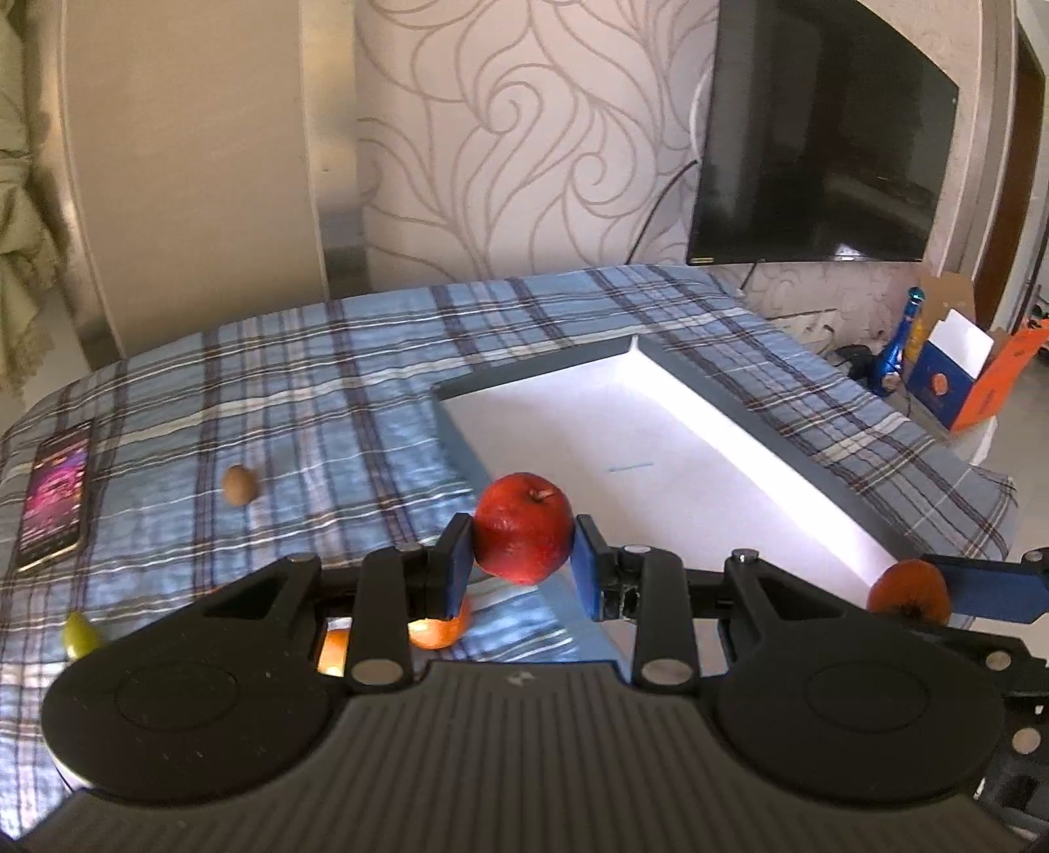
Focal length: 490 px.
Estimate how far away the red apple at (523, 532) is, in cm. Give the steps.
Real size ≈ 3.3 cm
Endpoints: (523, 472), (523, 584)
Size in pixels = 584 - 472 = 112 px
Depth = focal length · real size / size in pixels = 490 · 3.3 / 112 = 14.4 cm
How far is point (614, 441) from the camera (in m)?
0.333
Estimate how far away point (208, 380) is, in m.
0.370
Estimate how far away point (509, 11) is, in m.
0.444
